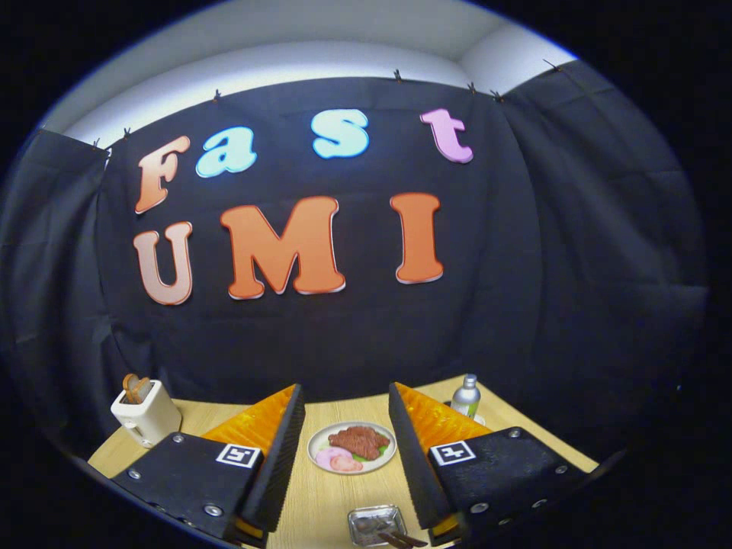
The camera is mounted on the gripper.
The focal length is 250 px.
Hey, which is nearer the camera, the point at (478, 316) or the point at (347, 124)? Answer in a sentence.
Of the point at (347, 124) and the point at (478, 316), the one nearer the lens is the point at (347, 124).
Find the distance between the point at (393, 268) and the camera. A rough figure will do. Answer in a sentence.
Along the camera's viewing axis, the point at (393, 268) is 73cm out.
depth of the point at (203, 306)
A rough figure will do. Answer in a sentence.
The photo places the point at (203, 306) at a depth of 70cm.
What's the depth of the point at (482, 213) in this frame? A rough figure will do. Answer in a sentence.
The camera is separated from the point at (482, 213) by 73cm.
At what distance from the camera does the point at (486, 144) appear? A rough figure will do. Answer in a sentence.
In this image, the depth of the point at (486, 144) is roughly 71cm.
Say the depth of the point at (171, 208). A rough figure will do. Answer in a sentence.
The camera sees the point at (171, 208) at a depth of 64cm.
